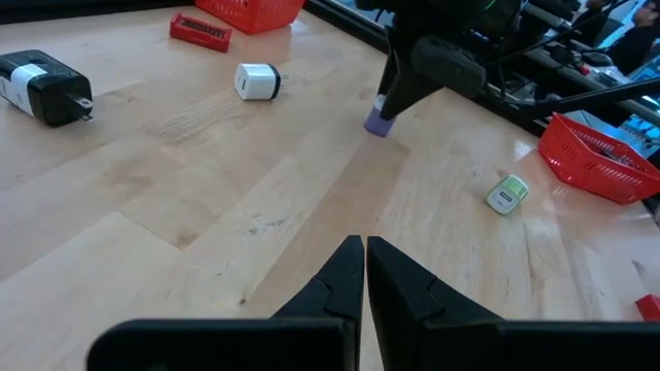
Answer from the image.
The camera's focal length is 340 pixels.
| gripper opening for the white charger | 0.044 metres |
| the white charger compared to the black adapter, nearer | The black adapter |
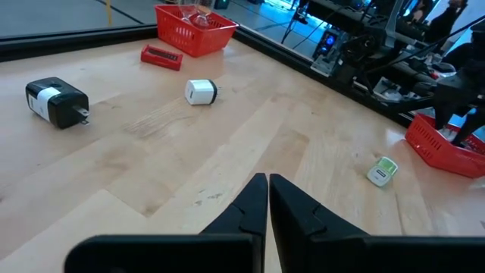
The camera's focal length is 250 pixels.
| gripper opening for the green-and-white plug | 0.027 metres |
